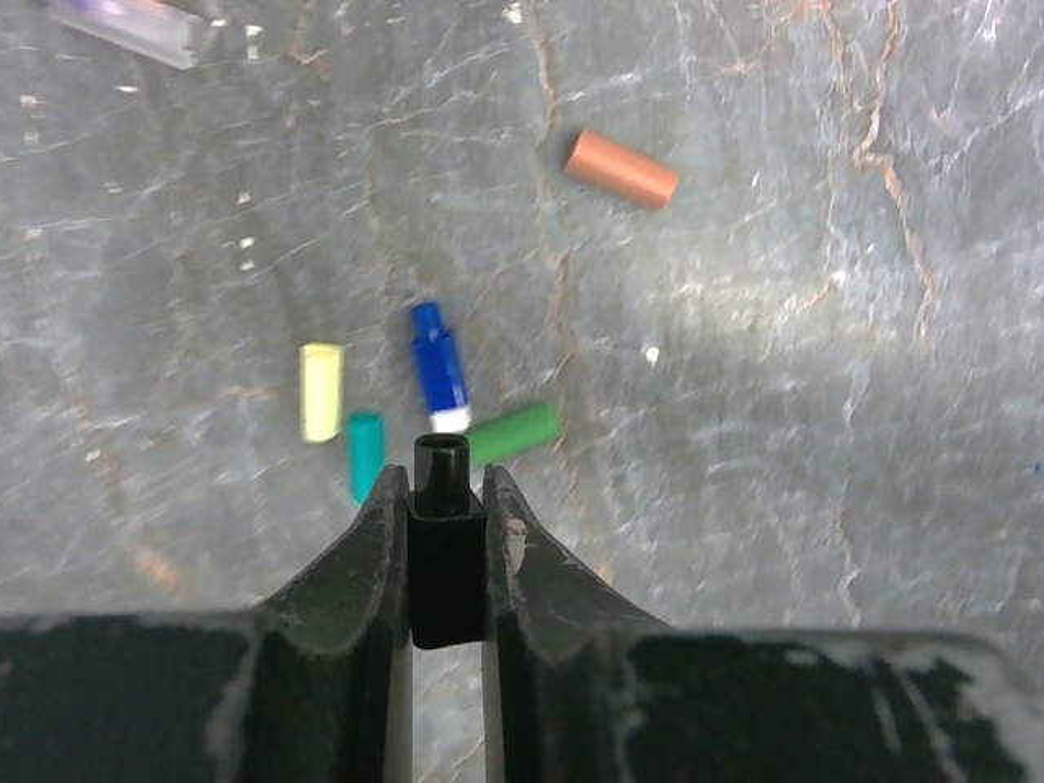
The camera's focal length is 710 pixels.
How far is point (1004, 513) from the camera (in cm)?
22.9
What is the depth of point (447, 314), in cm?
22.4
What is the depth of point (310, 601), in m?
0.080
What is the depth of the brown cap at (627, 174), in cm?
19.9
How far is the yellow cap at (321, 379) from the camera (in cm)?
23.2
